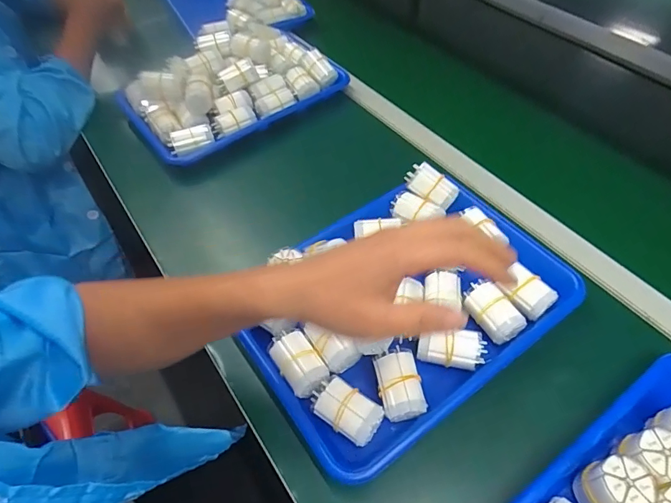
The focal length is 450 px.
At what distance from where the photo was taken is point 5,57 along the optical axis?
761mm

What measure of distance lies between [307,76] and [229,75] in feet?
0.41

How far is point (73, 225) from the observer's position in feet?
3.01

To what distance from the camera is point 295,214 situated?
29.71 inches

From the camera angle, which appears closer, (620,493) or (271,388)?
(620,493)

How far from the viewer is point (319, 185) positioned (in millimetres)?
713

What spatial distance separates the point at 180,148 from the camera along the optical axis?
67.1 cm

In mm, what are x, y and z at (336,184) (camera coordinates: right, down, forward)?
(2, -108, 719)

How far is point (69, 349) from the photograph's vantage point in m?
0.35

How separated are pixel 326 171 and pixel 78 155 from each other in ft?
1.49

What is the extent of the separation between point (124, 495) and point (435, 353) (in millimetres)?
283

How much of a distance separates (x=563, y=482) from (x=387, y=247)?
0.27 meters

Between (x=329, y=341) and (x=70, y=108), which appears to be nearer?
(x=329, y=341)

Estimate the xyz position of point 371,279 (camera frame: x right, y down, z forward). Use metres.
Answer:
(0.023, 0.018, 0.283)

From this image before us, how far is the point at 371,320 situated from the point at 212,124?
513mm

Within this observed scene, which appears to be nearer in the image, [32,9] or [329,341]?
[329,341]

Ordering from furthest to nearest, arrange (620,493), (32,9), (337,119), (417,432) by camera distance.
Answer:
1. (32,9)
2. (337,119)
3. (417,432)
4. (620,493)

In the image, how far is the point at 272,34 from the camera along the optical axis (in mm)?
872

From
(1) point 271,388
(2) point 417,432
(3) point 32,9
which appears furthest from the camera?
(3) point 32,9

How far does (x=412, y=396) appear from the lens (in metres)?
0.40

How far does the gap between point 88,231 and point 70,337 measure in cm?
66.3

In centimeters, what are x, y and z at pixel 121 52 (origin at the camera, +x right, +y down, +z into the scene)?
(-42.5, -39.6, 90.5)

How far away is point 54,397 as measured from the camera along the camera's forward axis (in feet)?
1.15
